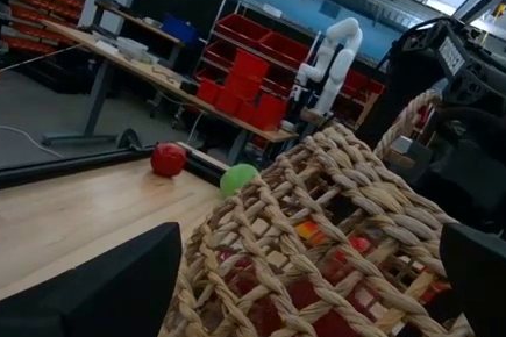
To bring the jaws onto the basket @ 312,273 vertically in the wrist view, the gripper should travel 0.04 m down.
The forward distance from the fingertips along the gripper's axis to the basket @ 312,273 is 0.04 m.
